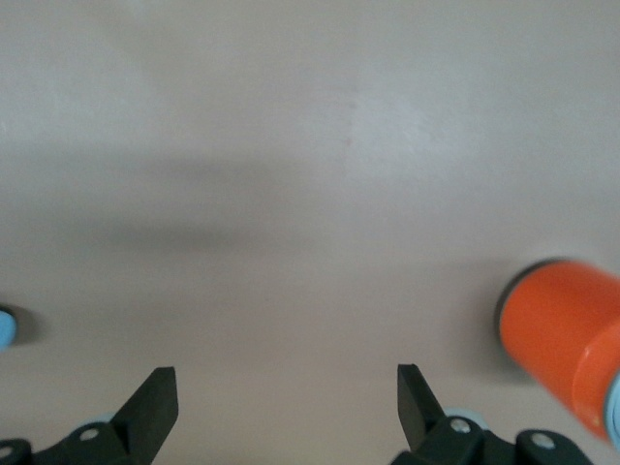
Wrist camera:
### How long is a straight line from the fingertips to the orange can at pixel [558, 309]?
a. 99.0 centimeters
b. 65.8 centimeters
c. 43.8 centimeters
c. 43.8 centimeters

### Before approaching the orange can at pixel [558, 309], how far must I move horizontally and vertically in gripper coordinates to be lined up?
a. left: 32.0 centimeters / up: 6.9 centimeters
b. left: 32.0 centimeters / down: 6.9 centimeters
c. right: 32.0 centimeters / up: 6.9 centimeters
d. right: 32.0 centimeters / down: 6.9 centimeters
d. right: 32.0 centimeters / down: 6.9 centimeters

